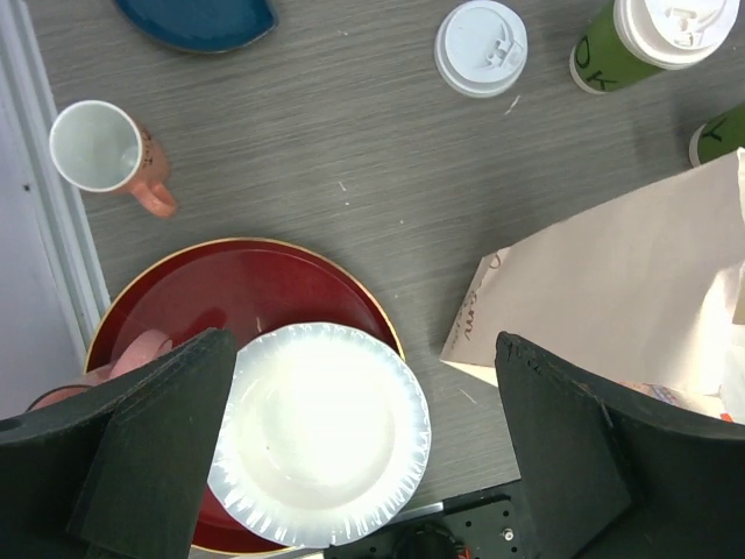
what's the side-to-side gap from the fingers to the white plate at (x=320, y=430) left: 4.6cm
What's the depth to the white plate at (x=320, y=430)? 43.5cm
How far does the red plate at (x=245, y=290) sit to either side of the jaws? left: 11.8cm
Along the approach direction, how far must the gripper still advance to reach the red plate at (x=245, y=290)? 19.3cm
